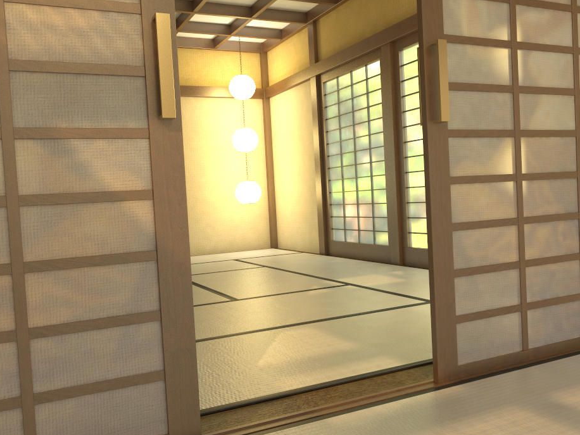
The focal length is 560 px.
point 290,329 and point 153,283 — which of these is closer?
point 153,283

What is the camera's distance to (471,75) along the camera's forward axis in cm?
221

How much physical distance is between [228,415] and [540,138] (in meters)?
1.69

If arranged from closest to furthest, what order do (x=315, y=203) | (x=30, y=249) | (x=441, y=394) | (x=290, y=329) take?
(x=30, y=249)
(x=441, y=394)
(x=290, y=329)
(x=315, y=203)

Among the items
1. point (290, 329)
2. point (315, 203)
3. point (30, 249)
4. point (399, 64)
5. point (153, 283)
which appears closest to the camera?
point (30, 249)

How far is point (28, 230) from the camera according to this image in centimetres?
151

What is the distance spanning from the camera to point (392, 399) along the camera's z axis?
199cm

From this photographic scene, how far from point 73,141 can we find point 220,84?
6727 mm

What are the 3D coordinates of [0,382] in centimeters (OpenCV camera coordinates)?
(-77, 44, 149)

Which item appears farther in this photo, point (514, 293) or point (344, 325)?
point (344, 325)

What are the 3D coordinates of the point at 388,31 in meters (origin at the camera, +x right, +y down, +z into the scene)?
(0.97, -1.84, 5.57)

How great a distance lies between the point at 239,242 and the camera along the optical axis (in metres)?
8.21

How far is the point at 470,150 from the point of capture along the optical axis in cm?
221

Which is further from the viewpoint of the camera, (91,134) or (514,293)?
(514,293)

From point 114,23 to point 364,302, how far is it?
2.65 m

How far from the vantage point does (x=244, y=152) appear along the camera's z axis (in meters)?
8.23

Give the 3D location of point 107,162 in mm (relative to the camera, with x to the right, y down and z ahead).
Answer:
(-523, -158, 1604)

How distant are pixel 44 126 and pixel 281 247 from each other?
6810 millimetres

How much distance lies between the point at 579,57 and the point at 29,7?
7.24 ft

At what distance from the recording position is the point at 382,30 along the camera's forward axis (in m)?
5.65

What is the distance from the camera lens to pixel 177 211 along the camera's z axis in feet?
5.53

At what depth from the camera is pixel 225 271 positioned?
5899 mm

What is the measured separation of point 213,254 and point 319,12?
347 cm
